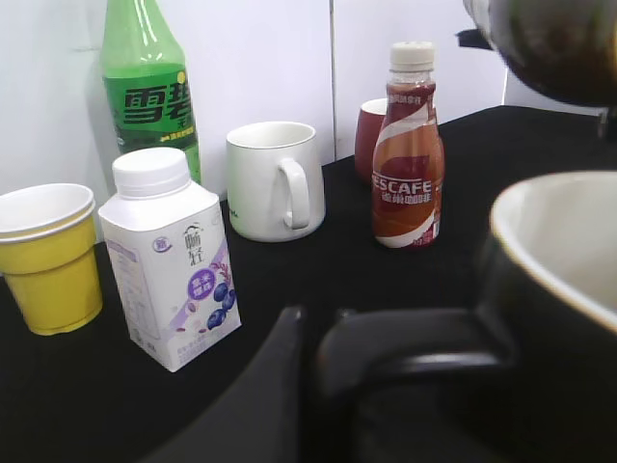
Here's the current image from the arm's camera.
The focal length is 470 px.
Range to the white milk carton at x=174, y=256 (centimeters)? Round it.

25 centimeters.

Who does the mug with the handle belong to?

The photo can't tell me that.

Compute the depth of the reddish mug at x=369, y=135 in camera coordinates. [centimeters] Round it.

Roughly 48 centimeters from the viewpoint.

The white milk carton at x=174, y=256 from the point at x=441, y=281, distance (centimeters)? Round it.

roughly 19 centimeters

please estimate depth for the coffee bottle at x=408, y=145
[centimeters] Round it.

35 centimeters.

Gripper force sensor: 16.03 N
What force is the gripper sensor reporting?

16.03 N

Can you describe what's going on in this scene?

Several drink containers and cups stand on a black surface in front of a pale wall. They include a green bottle, a carton with berries printed on it, a mug, a coffee bottle and yellow cups. Blurry parts close to the camera, likely from the gripper, fill the right and bottom of the view.

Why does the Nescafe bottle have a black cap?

The cap on the Nescafe bottle is actually white, not black.

